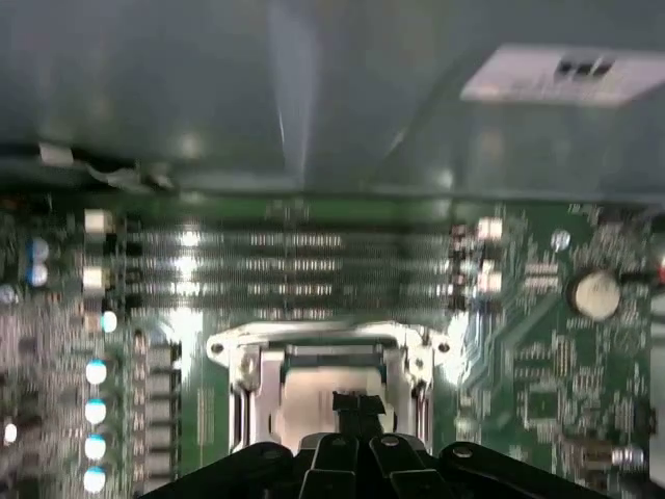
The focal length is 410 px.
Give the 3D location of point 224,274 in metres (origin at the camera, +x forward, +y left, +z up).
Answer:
(0.170, 0.044, -0.008)

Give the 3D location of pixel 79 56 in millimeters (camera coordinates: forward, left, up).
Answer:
(69, 43, 34)

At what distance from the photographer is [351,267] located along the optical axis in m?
0.173

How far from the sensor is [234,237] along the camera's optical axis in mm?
170

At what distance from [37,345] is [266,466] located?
12.2 cm

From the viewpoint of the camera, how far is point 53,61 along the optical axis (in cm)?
7.1

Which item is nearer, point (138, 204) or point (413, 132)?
point (413, 132)

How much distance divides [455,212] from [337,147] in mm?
85

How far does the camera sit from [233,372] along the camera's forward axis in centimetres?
16.6

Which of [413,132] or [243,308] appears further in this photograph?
[243,308]

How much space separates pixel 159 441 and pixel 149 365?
3.1 centimetres

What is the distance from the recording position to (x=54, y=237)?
6.53 inches

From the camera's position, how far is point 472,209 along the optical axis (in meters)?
0.178

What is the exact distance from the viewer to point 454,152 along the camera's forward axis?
0.366 feet

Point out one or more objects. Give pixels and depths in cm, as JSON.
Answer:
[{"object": "cpu", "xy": [316, 399], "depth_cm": 16.5}]

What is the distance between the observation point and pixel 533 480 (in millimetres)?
96

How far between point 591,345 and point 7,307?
25.0cm
